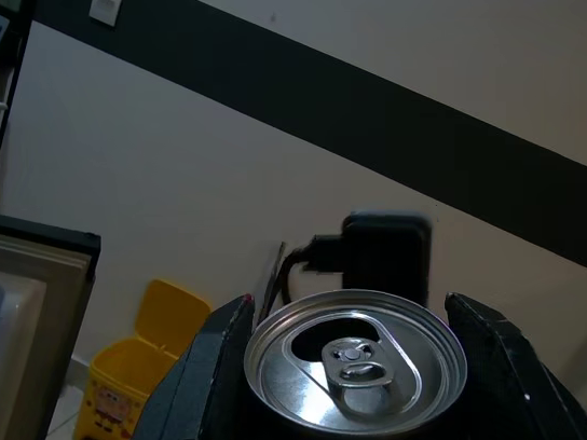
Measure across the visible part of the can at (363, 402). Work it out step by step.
True size ≈ 3.9 cm
Edges: (247, 402), (459, 402)
Size in pixels = 459 - 247 = 212 px
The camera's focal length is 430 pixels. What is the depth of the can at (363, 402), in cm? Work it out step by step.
Depth = focal length · true size / size in pixels = 430 · 3.9 / 212 = 7.9 cm
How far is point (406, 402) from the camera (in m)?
0.08
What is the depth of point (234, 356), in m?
0.09
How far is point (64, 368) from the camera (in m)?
0.36
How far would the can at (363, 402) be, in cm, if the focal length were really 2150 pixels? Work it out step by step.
Depth = focal length · true size / size in pixels = 2150 · 3.9 / 212 = 39.6 cm
